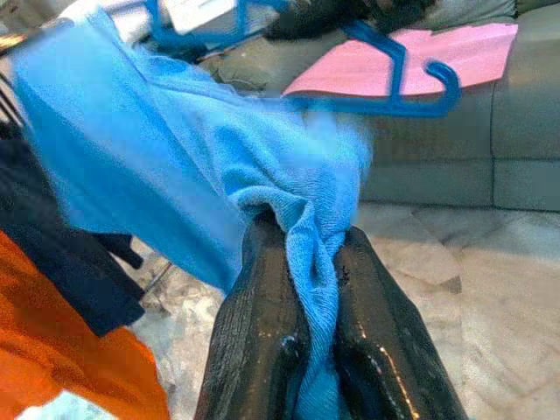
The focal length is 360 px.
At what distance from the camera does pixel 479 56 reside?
789 mm

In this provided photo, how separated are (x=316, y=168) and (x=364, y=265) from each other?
27mm

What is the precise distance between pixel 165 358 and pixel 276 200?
108.9 cm

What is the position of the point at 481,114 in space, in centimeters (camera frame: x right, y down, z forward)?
(44.3, -20.7, 76.8)

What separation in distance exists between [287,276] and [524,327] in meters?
0.901

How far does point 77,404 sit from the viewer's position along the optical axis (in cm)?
101.0

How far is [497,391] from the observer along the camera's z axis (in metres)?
0.686

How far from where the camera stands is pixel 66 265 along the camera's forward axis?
0.627 m

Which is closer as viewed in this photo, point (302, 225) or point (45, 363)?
point (302, 225)

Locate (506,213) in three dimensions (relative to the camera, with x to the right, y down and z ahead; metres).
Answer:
(0.623, 0.014, 0.961)

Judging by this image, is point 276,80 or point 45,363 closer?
point 45,363

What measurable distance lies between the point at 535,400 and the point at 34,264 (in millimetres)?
954

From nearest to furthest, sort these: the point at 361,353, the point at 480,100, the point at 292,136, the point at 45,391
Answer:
the point at 361,353
the point at 292,136
the point at 45,391
the point at 480,100

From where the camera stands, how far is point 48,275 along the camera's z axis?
0.620 meters

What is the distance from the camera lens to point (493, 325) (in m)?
0.775

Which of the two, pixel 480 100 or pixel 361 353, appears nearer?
pixel 361 353

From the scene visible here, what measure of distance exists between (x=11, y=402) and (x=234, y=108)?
706 mm

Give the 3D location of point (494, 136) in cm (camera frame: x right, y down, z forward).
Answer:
(48.8, -16.4, 79.2)

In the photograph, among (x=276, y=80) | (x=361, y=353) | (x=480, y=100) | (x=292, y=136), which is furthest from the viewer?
(x=276, y=80)

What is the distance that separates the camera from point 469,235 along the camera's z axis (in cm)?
95.2

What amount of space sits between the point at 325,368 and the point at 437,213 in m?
1.095

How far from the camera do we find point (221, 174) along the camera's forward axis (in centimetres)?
9.9

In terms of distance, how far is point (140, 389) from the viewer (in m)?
0.784
